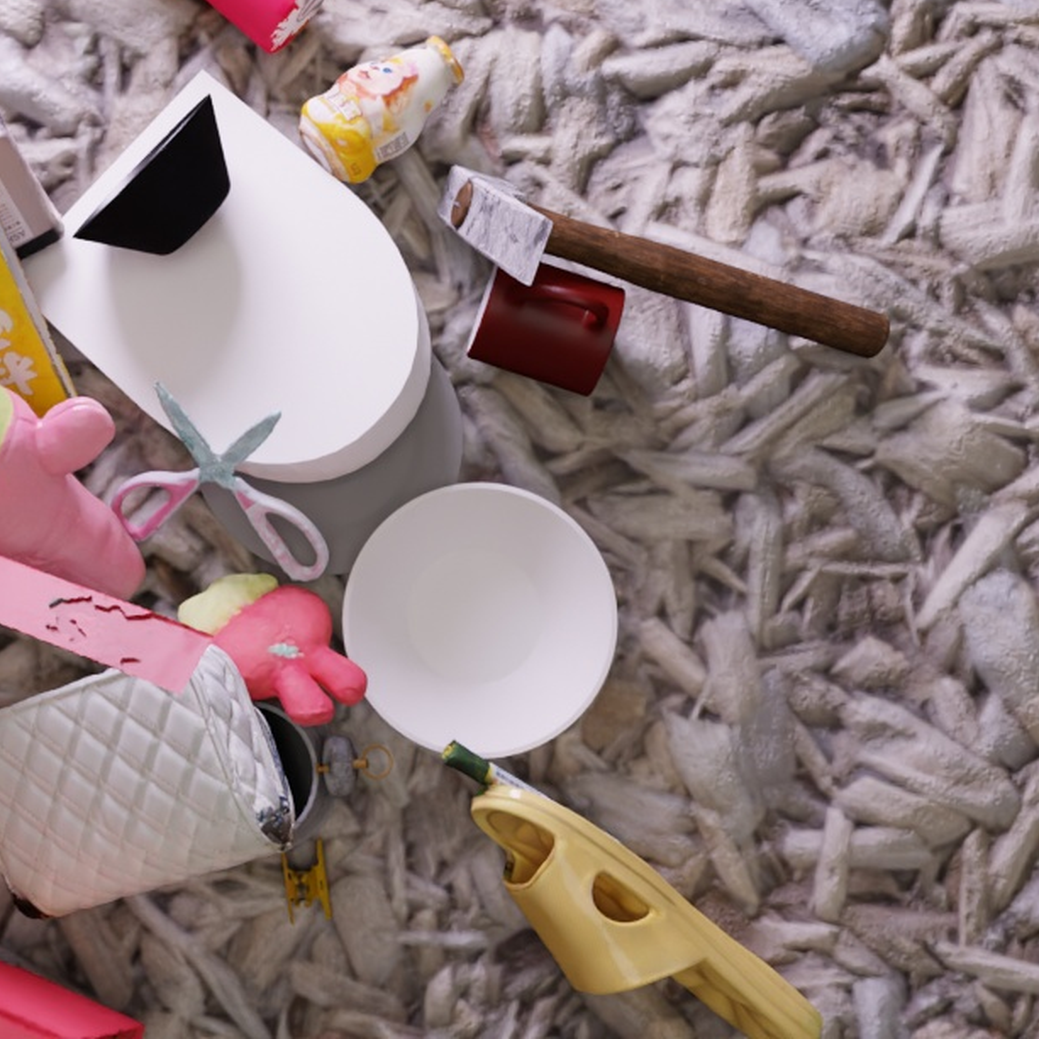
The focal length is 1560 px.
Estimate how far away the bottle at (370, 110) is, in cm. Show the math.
Opposite edges: (313, 158), (453, 54)
Real size ≈ 11.3 cm
Size in pixels = √((453 − 313)² + (158 − 54)²) = 174 px
Depth = focal length × real size / size in pixels = 1560 × 11.3 / 174 = 101.3 cm
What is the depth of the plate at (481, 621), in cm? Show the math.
Opposite edges: (342, 620), (618, 620)
Real size ≈ 17.9 cm
Size in pixels = 618 − 342 = 276 px
Depth = focal length × real size / size in pixels = 1560 × 17.9 / 276 = 101.2 cm
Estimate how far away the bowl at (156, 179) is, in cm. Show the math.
Opposite edges: (212, 96), (72, 236)
Real size ≈ 12.4 cm
Size in pixels = √((212 − 72)² + (236 − 96)²) = 198 px
Depth = focal length × real size / size in pixels = 1560 × 12.4 / 198 = 97.7 cm
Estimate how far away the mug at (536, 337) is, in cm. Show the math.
Opposite edges: (483, 303), (614, 346)
Real size ≈ 8.6 cm
Size in pixels = √((614 − 483)² + (346 − 303)²) = 138 px
Depth = focal length × real size / size in pixels = 1560 × 8.6 / 138 = 97.2 cm
